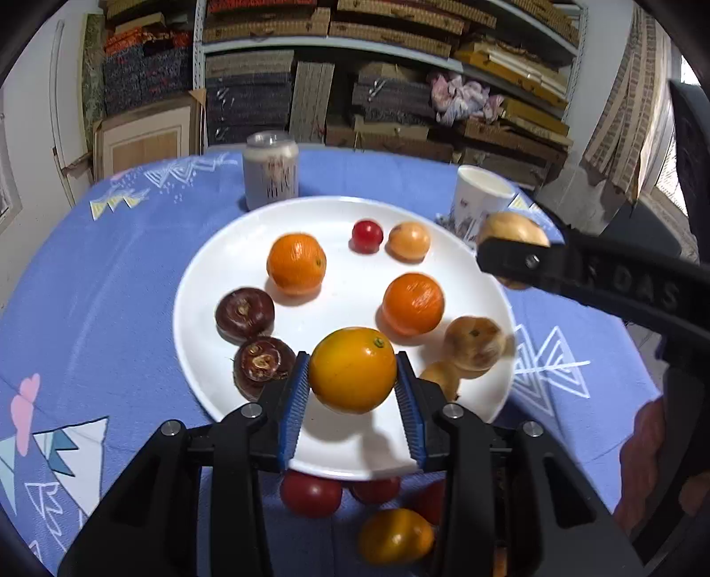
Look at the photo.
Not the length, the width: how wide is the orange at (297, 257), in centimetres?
about 4 centimetres
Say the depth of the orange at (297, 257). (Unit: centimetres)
about 19 centimetres
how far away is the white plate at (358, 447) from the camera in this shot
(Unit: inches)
about 5 inches
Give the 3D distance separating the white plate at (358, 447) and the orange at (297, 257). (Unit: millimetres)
about 130 millimetres
